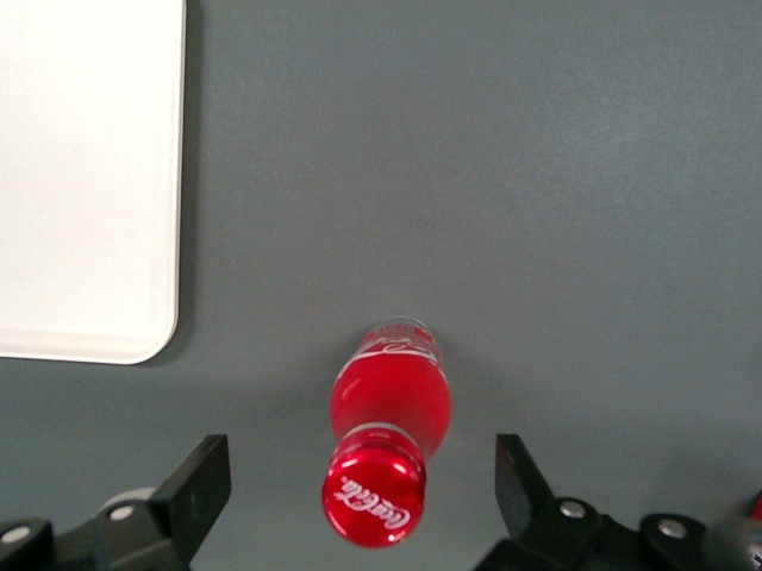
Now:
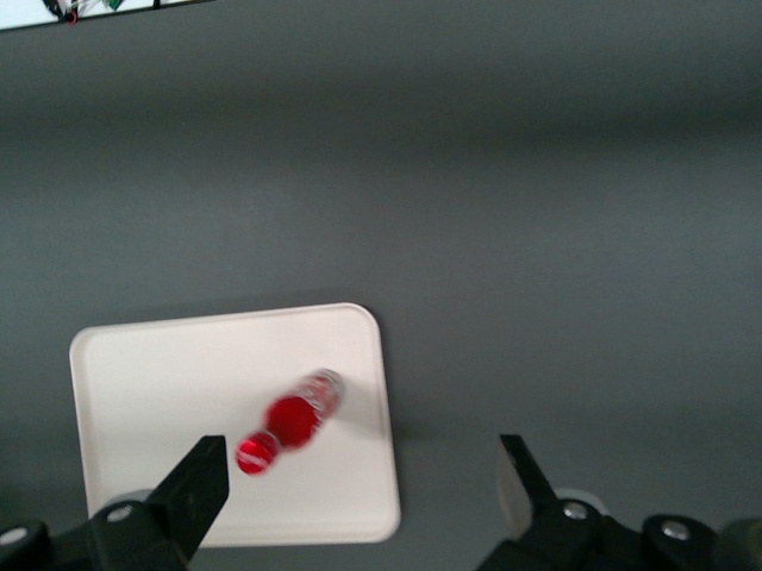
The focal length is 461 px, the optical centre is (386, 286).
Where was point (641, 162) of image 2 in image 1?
out of view
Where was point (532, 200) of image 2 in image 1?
out of view
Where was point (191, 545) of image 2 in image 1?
on the gripper
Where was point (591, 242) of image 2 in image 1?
out of view
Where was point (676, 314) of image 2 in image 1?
[650, 51]
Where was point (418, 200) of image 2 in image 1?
out of view
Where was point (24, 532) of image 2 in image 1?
on the gripper
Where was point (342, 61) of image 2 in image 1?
out of view
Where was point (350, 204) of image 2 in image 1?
out of view
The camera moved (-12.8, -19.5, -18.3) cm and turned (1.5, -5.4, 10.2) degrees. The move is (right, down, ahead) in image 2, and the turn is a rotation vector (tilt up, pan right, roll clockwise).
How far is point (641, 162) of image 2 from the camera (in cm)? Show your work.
Match in image 1: out of view, so can't triangulate
Depth by eye ≈ 44.9 cm
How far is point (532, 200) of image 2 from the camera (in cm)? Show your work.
Match in image 1: out of view, so can't triangulate
Depth by eye ≈ 46.3 cm
